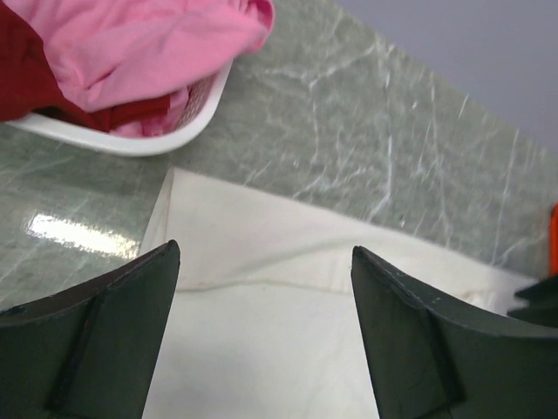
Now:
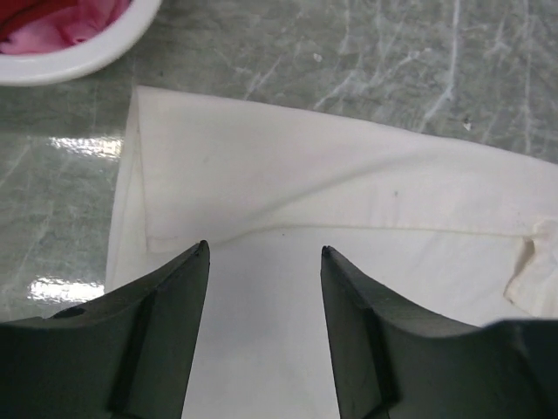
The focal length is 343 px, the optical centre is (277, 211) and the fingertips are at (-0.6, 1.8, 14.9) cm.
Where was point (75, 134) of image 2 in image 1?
[122, 195]
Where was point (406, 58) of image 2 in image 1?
[357, 172]
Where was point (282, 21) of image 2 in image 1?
[273, 138]
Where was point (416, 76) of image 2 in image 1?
[364, 184]
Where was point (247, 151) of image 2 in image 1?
[242, 221]
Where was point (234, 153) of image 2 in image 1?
[233, 221]
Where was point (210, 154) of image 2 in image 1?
[216, 220]
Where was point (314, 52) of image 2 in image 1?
[294, 161]
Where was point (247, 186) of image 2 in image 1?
[240, 247]
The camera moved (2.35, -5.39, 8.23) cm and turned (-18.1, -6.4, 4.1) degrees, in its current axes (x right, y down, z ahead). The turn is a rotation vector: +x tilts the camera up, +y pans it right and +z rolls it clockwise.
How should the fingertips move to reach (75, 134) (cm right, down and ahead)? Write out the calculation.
In image 1: (122, 195)
Lens distortion: small
Without the rotation = (122, 195) rotated by (18.1, 6.4, -4.1) degrees = (154, 95)
Shift in x = 154 - 75 = 79 px
Pixels from centre = 154 - 277 = -123 px
Depth = (focal length * move right - pixels from centre * move ahead) / shift = (343 * 2.35 - (-123) * 8.23) / 79 = (806.05 - (-1012.29)) / 79 = 1818.34 / 79 = 23.0 cm
Right of the camera ≈ -13.8 cm
Down from the camera ≈ -5.2 cm
Offset = (right, down, depth) - fingertips = (-13.8, -5.2, 23.0) - (-0.6, 1.8, 14.9) = (-13.2, -7.0, 8.1) cm
Between the fingers? no
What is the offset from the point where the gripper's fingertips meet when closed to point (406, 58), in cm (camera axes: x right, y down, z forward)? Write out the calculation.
In image 1: (357, 172)
Lens distortion: small, but the shift is too small to rely on once the turn is undone
Depth by eye ≈ 31.7 cm
Right of the camera ≈ 12.1 cm
Down from the camera ≈ -14.3 cm
Offset = (right, down, depth) - fingertips = (12.1, -14.3, 31.7) - (-0.6, 1.8, 14.9) = (12.7, -16.1, 16.8) cm
Between the fingers? no
